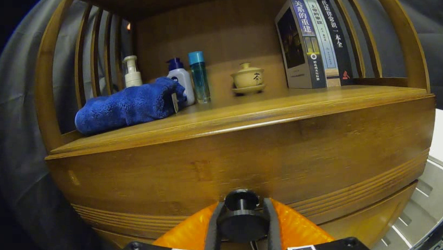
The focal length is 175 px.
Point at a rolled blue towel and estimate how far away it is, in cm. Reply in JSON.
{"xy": [130, 107], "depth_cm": 20.7}
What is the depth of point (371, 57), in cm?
22.5
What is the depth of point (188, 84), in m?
0.41
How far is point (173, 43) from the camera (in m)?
0.45
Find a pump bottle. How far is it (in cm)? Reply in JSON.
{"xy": [132, 71], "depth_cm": 38.4}
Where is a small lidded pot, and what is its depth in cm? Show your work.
Location: (248, 77)
Edges: (232, 80), (263, 76)
Size in pixels = √((263 - 232)² + (80 - 76)²) = 31 px
True size ≈ 7.6 cm
Depth = focal length · true size / size in pixels = 175 · 7.6 / 31 = 42.9 cm
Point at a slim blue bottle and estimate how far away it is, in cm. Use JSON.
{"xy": [199, 76], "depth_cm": 40.3}
